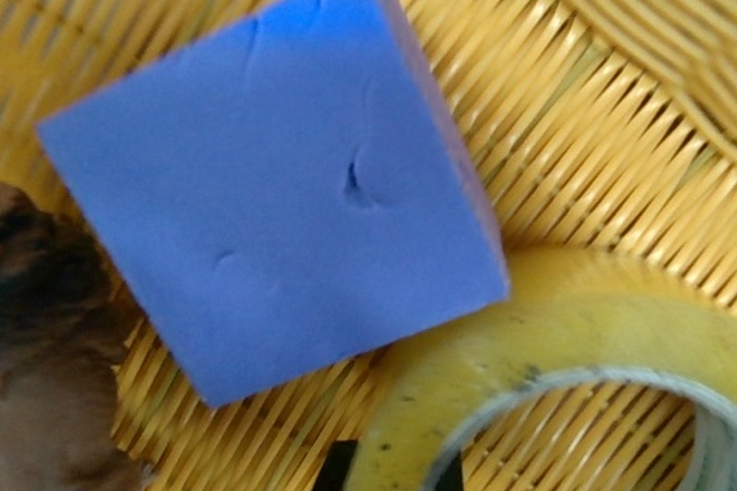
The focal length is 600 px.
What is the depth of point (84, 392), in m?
0.129
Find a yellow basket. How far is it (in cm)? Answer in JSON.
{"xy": [680, 67], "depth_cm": 13.6}
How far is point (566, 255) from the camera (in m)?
0.146
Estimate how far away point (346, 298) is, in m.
0.098
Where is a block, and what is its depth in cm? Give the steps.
Location: (274, 182)
Edge pixels: (205, 39), (351, 355)
Size in the image = √((351 − 205)² + (355 − 39)²) = 348 px
True size ≈ 5.5 cm
Distance from the camera = focal length × true size ÷ size in the image = 600 × 5.5 ÷ 348 = 9.5 cm
